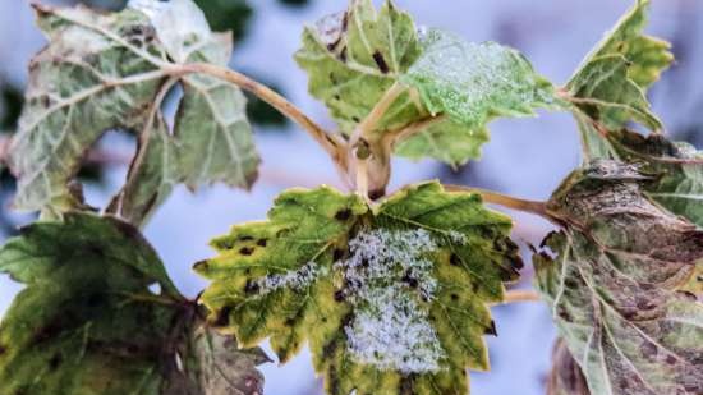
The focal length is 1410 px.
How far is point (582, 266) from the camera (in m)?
0.211
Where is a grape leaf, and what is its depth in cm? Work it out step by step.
Location: (476, 81)
Endpoints: (410, 67), (554, 97)
Span in the image = √((554 − 410)² + (97 − 67)²) = 147 px
Physical span ≈ 2.0 cm
Distance from the camera = focal length × physical span / span in the image = 1410 × 2.0 / 147 = 19.2 cm
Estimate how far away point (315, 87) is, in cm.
24.4
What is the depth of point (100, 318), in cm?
21.6
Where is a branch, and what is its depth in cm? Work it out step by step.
Location: (276, 104)
Endpoints: (187, 64), (345, 150)
Span in the image = √((345 − 187)² + (150 − 64)²) = 180 px
Physical span ≈ 2.9 cm
Distance from the camera = focal length × physical span / span in the image = 1410 × 2.9 / 180 = 22.7 cm
